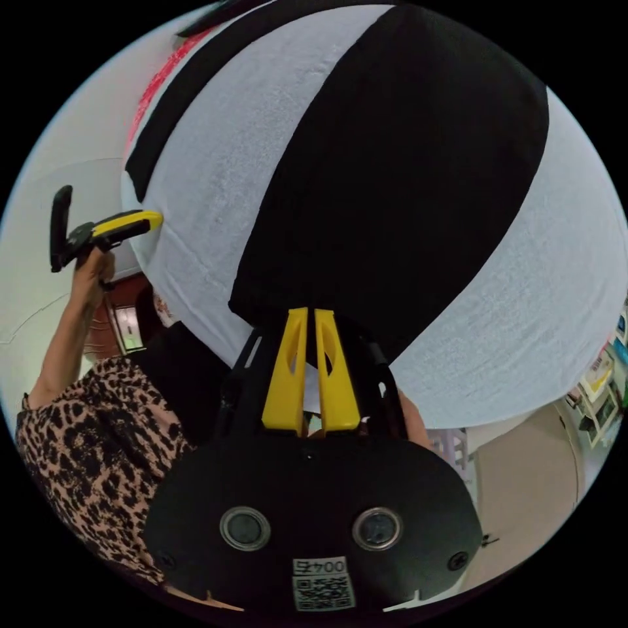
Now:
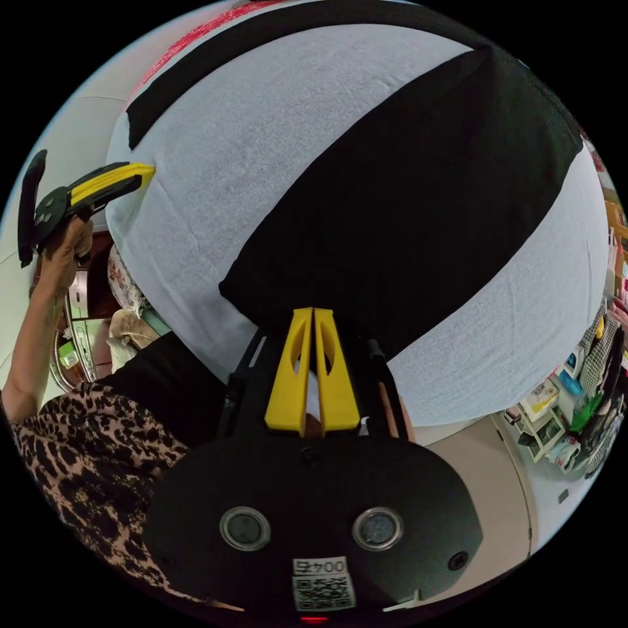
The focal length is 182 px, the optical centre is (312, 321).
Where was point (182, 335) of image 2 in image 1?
[214, 348]
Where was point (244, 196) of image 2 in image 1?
[231, 223]
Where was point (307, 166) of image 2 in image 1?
[270, 180]
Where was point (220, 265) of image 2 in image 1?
[229, 286]
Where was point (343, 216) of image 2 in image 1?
[311, 216]
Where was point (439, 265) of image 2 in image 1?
[430, 237]
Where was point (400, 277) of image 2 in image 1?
[387, 261]
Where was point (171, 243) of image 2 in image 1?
[189, 274]
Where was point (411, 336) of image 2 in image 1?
[419, 326]
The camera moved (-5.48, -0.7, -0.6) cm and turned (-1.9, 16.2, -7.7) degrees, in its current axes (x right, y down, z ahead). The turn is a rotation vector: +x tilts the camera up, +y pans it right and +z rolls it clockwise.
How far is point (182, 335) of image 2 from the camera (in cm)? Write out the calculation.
Same point in image 1: (214, 348)
Lens distortion: too large to triangulate
Depth by eye ≈ 25.7 cm
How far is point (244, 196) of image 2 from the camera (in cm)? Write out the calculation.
Same point in image 1: (231, 223)
Lens distortion: too large to triangulate
Depth by eye ≈ 15.0 cm
